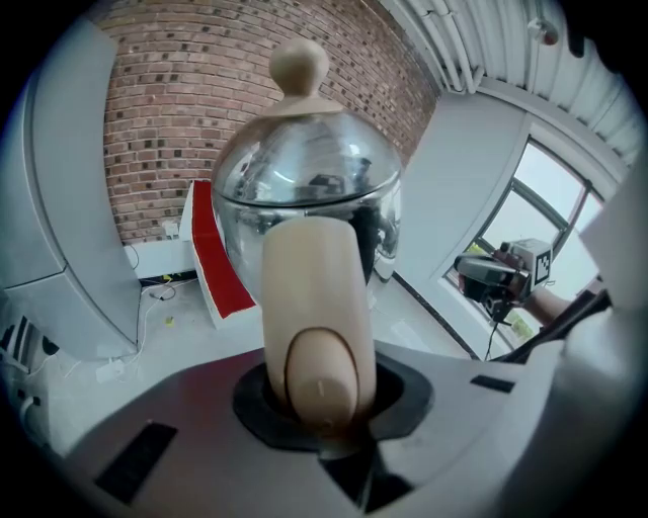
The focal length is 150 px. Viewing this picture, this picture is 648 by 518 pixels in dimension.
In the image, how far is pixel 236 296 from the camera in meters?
0.647

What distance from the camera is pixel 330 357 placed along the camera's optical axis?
5.8 centimetres

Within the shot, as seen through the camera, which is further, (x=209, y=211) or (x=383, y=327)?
(x=383, y=327)

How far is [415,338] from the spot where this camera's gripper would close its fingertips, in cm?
175.0

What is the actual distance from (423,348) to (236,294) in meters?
1.743

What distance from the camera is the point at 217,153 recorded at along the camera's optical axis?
671mm

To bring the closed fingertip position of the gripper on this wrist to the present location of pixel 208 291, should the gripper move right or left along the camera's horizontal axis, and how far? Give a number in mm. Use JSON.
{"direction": "left", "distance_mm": 496}

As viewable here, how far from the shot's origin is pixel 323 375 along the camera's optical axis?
55 mm

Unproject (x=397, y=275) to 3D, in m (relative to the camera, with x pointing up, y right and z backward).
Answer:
(-0.233, 1.037, -2.036)

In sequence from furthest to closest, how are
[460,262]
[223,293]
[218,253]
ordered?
1. [223,293]
2. [218,253]
3. [460,262]

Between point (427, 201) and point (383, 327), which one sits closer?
point (383, 327)

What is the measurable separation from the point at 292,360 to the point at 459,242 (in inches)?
80.53

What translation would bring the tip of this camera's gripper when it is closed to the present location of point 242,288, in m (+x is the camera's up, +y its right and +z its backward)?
(-0.081, -0.379, -0.530)

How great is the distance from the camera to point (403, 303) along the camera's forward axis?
1734 millimetres

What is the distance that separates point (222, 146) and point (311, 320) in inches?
42.33

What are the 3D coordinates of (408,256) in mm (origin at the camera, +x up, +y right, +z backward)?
(38, 1122, -1882)

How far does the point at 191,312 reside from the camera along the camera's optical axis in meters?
0.809

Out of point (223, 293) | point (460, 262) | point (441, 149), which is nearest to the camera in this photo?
point (460, 262)

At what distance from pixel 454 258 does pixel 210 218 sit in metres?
2.157

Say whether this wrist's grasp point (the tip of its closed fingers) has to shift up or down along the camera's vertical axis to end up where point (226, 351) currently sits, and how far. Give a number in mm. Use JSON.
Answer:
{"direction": "down", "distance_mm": 487}

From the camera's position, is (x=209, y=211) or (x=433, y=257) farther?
(x=433, y=257)

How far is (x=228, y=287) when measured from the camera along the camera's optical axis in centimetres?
58.6

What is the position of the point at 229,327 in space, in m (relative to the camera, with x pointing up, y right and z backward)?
(-0.429, -0.596, -0.824)

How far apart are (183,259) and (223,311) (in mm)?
609

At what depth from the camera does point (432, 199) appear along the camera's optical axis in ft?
5.073

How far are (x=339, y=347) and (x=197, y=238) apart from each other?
53.4cm

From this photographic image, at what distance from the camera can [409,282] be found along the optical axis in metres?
1.910
